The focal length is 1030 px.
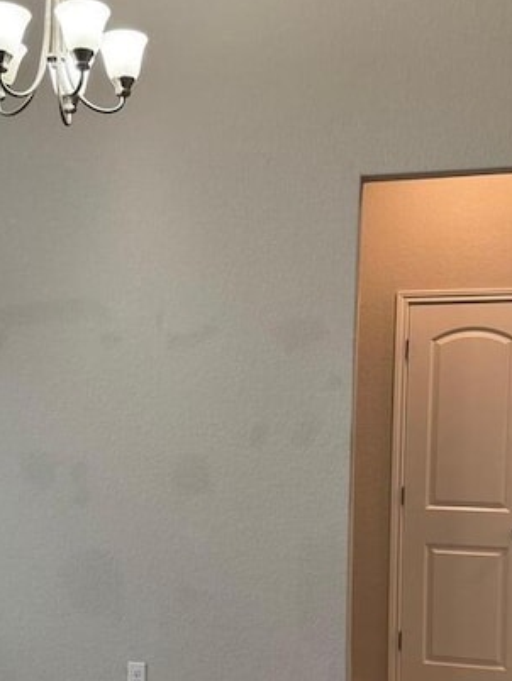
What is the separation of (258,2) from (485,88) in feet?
3.12

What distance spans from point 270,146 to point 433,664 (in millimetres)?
2708

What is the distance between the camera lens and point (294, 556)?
404cm

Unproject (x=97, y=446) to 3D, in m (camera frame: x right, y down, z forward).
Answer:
(-0.66, 0.44, 4.23)

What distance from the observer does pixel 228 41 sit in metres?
4.26

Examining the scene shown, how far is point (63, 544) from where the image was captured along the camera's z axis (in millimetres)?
4226

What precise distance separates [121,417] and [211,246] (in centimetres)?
78

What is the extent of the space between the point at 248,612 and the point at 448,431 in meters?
1.64

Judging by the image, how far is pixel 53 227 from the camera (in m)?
4.34

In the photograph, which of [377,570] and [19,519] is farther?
[377,570]

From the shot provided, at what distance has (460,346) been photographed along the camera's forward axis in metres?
5.22

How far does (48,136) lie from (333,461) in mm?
1800

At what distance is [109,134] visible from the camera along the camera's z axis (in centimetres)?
432

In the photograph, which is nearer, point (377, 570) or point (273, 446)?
point (273, 446)

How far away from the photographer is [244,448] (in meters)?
4.12

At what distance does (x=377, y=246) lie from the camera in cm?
535

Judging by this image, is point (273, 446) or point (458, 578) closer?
point (273, 446)

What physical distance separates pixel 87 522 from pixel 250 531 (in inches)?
27.3

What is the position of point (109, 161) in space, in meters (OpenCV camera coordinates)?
(-0.61, -0.73, 4.31)

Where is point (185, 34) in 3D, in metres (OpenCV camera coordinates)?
(-0.29, -1.21, 4.29)

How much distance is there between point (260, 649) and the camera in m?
4.03
